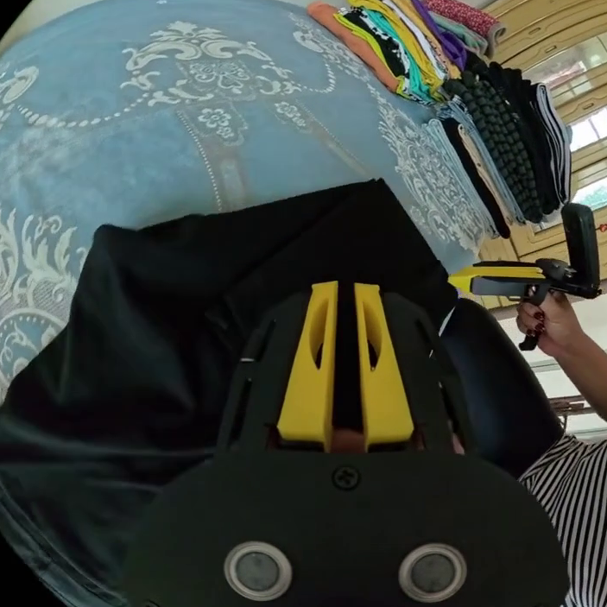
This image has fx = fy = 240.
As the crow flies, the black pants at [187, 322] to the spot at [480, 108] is 0.71 m.
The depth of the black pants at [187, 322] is 0.16 m.
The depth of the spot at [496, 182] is 0.43 m.
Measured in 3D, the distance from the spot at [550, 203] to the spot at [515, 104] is 0.27 m.
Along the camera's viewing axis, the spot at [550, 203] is 0.37 m out.
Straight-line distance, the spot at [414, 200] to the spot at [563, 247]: 1.51 m.
